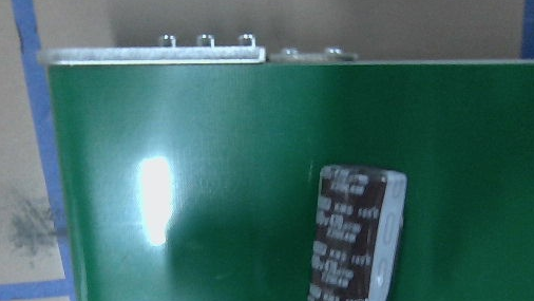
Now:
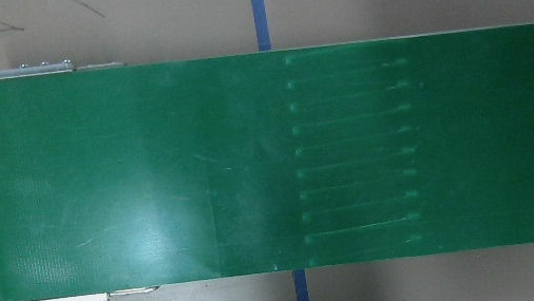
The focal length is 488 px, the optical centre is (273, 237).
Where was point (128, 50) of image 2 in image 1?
[309, 5]
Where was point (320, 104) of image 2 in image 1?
out of view
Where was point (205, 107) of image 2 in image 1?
[483, 148]
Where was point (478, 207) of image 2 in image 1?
out of view
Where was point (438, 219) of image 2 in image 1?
out of view
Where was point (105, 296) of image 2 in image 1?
out of view
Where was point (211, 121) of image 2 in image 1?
[487, 174]
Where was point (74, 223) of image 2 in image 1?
out of view
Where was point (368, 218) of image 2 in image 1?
out of view
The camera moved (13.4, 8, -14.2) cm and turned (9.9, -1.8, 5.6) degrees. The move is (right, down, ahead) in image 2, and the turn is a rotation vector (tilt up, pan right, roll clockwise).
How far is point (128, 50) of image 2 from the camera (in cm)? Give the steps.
Match in image 1: (309, 5)
Lens distortion: small
Corrected for the turn = (309, 5) rotated by (-9.9, 1.8, -5.6) degrees = (304, 98)
Disparity in x = 304 - 128 = 176 px
Pixels from centre = 304 - 273 = 31 px
Depth = (focal length · move right - pixels from centre · move ahead) / disparity = (488 · 13.4 - 31 · (-14.2)) / 176 = (6539.2 - (-440.2)) / 176 = 6979.4 / 176 = 39.7 cm
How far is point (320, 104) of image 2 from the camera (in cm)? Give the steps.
Match in image 1: out of view, so can't triangulate
Estimated depth ≈ 33.9 cm
